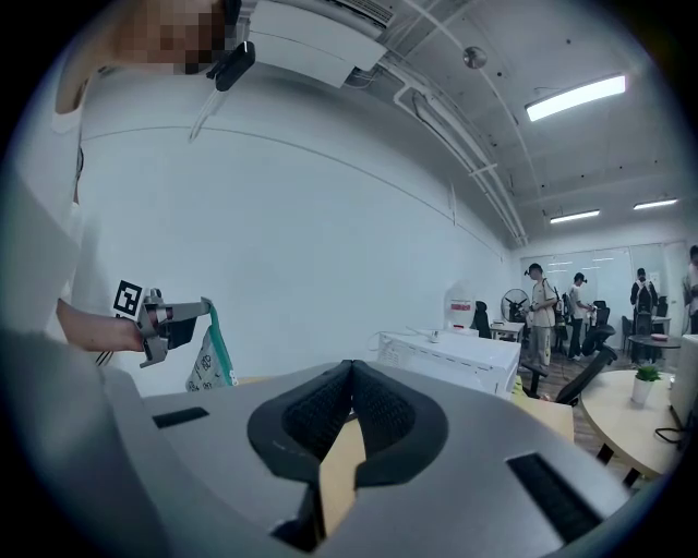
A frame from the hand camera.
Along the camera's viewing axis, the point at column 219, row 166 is 0.70 metres out.
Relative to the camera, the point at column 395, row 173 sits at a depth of 1.40 metres.
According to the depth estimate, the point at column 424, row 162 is 1.71 metres from the camera.
